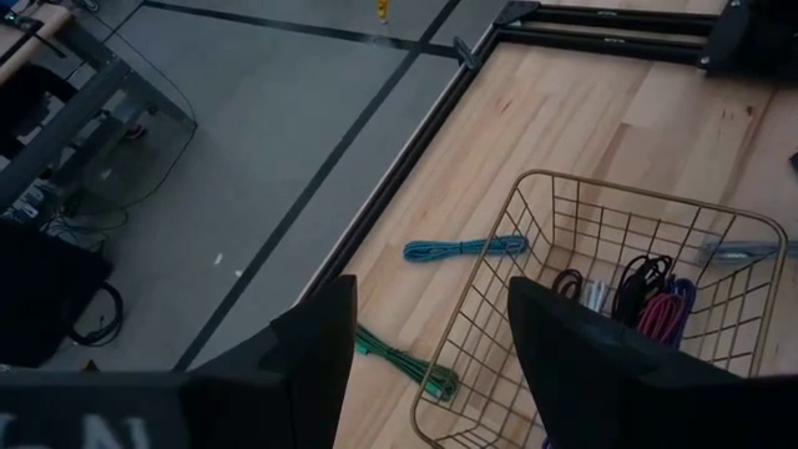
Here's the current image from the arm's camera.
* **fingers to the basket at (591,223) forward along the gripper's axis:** 14.7 in
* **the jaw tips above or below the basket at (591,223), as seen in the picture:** below
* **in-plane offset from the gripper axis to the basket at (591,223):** right 8.8 in / down 4.3 in
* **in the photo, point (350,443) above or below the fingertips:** below
